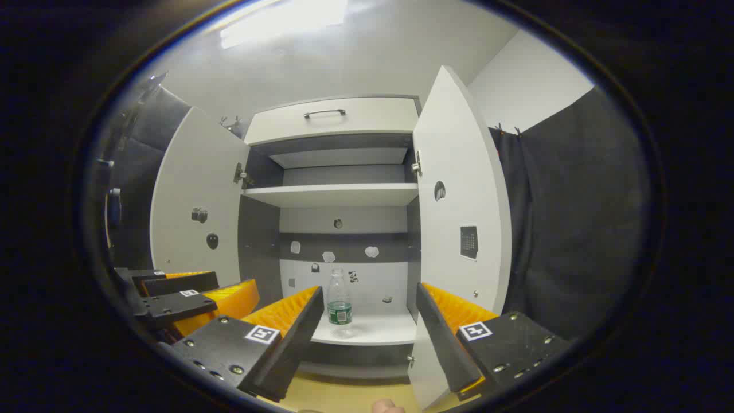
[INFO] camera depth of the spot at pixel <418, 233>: 49 centimeters
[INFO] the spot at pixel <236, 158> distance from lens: 36 centimeters
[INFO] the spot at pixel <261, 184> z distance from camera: 50 centimeters
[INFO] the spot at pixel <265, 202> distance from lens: 53 centimeters
